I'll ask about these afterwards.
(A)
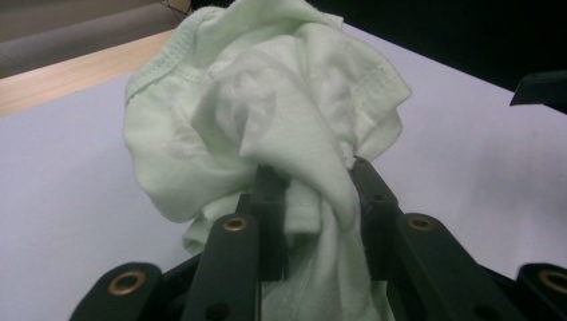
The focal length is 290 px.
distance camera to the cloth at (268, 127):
3.2 inches
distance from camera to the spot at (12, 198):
8.0 inches
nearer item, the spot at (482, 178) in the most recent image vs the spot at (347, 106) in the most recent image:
the spot at (347, 106) in the most recent image
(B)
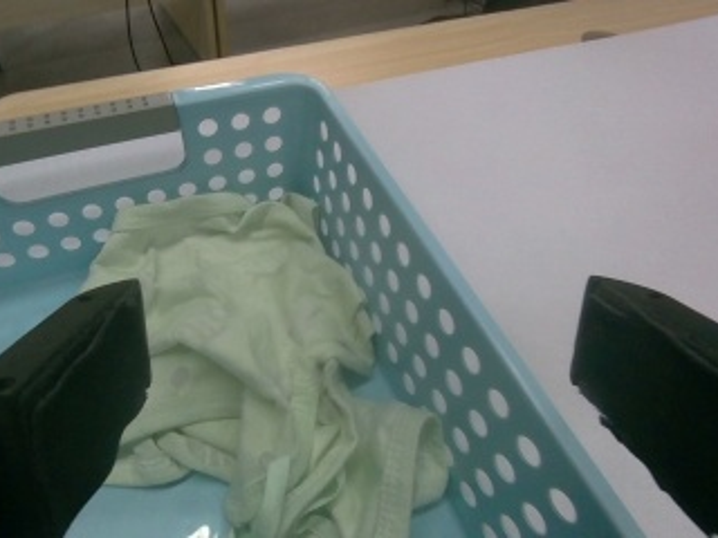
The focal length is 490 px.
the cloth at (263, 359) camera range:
7.4 inches
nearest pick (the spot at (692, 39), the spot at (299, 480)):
the spot at (299, 480)
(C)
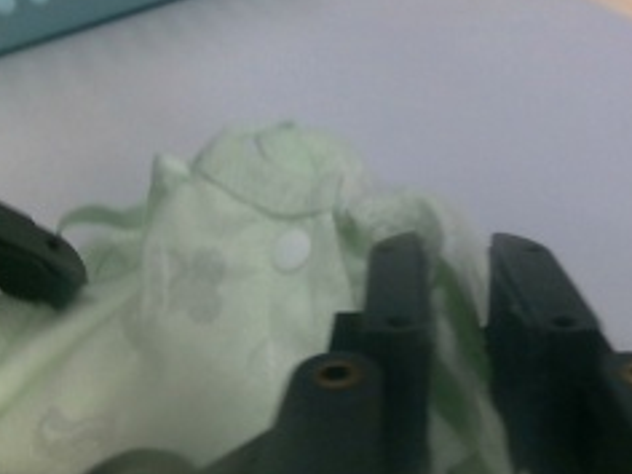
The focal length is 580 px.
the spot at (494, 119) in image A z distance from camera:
13.9 inches
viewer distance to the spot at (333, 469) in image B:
6.9 inches
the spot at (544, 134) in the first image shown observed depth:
13.7 inches
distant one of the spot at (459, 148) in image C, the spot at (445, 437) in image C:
the spot at (459, 148) in image C
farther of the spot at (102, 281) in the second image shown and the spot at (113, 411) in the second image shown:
the spot at (102, 281) in the second image shown
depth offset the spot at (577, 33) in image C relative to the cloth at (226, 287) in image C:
6.5 inches
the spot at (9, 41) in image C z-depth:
11.4 inches
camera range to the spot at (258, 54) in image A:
3.6 inches
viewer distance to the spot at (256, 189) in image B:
9.7 inches
